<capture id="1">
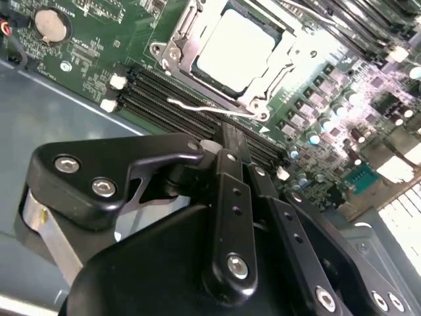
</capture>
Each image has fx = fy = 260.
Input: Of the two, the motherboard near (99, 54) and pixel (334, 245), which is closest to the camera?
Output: pixel (334, 245)
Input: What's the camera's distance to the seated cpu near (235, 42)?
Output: 17.0 centimetres
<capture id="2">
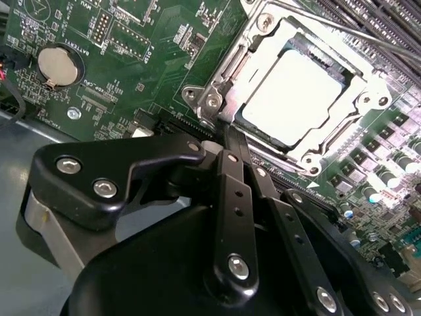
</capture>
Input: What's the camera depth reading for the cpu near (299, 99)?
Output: 13.9 centimetres
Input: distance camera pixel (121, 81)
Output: 14.3 centimetres
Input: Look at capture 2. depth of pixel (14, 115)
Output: 14.4 centimetres
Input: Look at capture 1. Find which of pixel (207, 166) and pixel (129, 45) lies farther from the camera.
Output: pixel (129, 45)
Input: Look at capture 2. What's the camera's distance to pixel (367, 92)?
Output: 13.8 centimetres
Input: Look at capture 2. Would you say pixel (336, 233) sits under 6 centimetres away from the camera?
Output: nope
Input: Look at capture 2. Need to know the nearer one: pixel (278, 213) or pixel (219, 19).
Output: pixel (278, 213)
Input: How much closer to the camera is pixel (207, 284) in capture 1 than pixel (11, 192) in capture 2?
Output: 11.8 centimetres
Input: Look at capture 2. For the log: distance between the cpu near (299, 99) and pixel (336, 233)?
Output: 7.1 centimetres
